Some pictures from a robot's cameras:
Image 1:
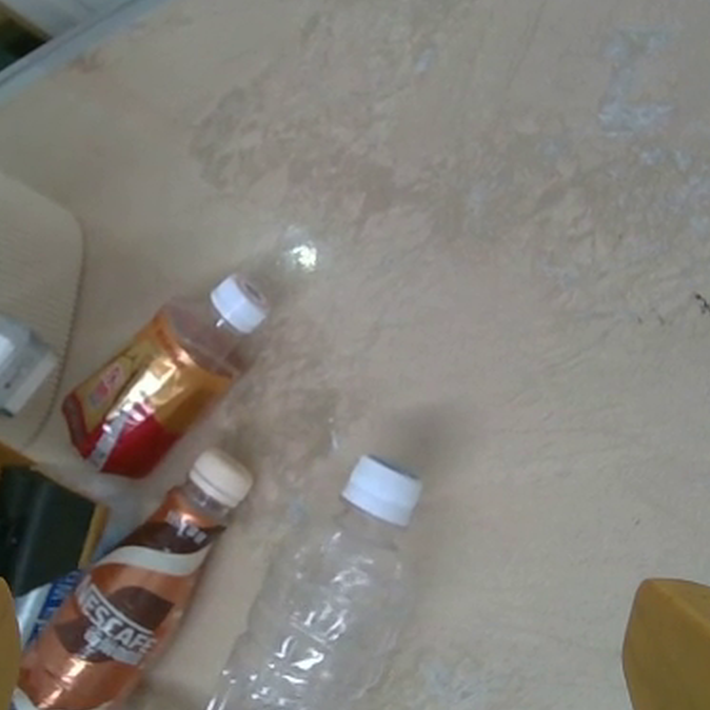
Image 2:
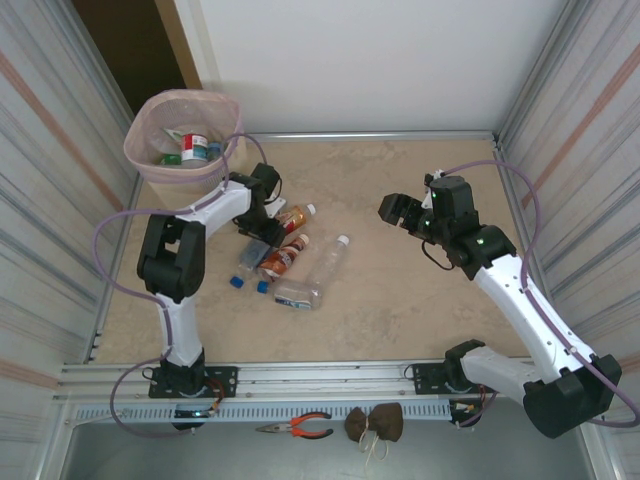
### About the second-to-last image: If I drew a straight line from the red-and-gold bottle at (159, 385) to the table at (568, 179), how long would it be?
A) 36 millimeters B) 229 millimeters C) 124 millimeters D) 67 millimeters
B

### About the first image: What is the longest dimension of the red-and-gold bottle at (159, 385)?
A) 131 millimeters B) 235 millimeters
A

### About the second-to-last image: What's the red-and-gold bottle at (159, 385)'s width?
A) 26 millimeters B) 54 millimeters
B

